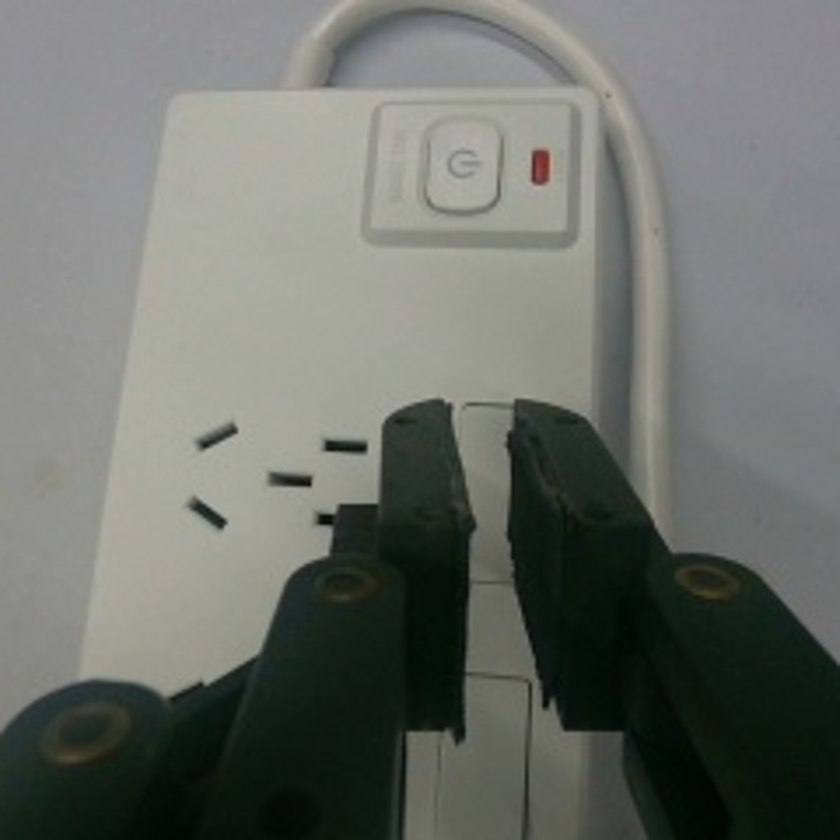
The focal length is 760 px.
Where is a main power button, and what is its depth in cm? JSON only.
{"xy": [460, 166], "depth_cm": 13.6}
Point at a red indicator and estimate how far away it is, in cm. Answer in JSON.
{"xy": [540, 152], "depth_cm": 13.5}
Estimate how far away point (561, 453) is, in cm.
8.7
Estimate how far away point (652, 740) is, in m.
0.069
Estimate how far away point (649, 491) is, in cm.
13.3
